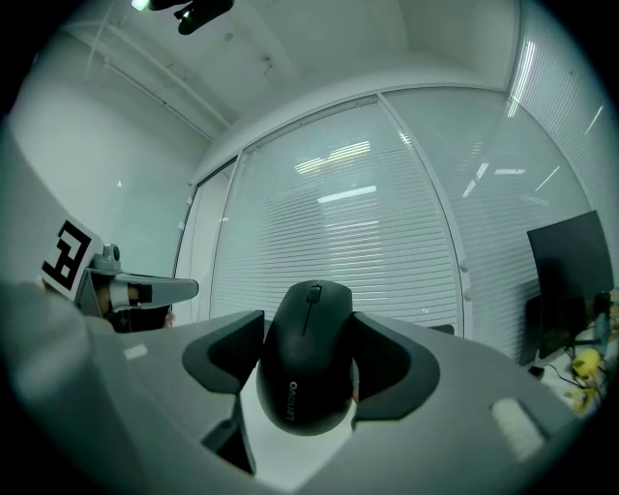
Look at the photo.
sensor-to-spot at (344,197) distance: 590 millimetres
camera depth of the spot at (176,195): 1323 millimetres
the spot at (350,208) depth: 564 millimetres
distance from the spot at (204,263) to the spot at (176,195): 890 millimetres
viewer distance to the spot at (204,263): 1578 millimetres
spatial distance the spot at (385,283) to the spot at (406,286): 69 millimetres
